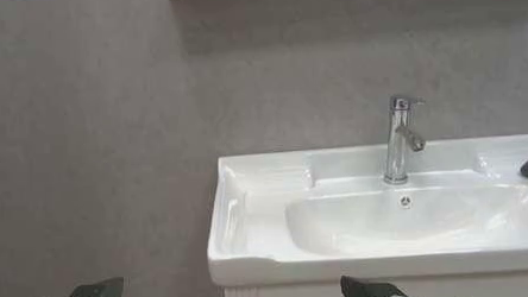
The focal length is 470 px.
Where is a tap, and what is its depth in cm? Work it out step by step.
Location: (403, 139)
Endpoints: (403, 183), (409, 97)
Size in the image = √((409 - 403)² + (183 - 97)²) = 86 px
True size ≈ 19.4 cm
Distance = focal length · true size / size in the image = 470 · 19.4 / 86 = 106.0 cm
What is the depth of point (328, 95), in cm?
107.1
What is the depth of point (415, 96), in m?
1.059
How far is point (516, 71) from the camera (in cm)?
103.0
